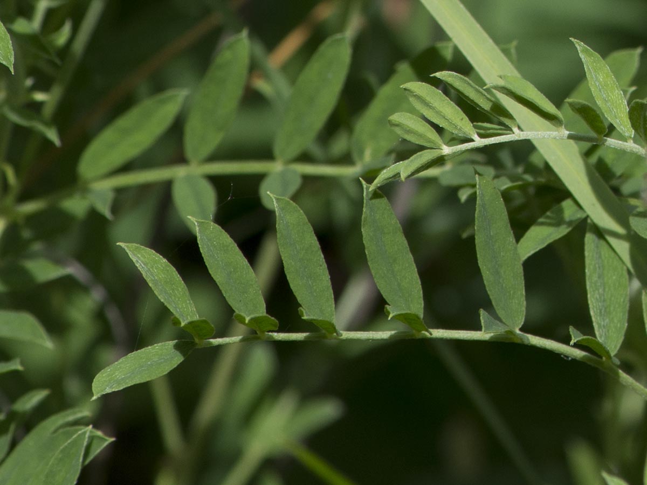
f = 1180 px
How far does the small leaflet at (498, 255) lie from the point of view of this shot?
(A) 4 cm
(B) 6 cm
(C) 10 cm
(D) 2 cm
C
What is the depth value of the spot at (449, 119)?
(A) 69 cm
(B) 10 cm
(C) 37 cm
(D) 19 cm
B
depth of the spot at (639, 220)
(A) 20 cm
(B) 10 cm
B
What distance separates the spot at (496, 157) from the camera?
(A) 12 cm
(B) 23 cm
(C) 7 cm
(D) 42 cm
A
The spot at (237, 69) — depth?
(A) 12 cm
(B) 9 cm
A
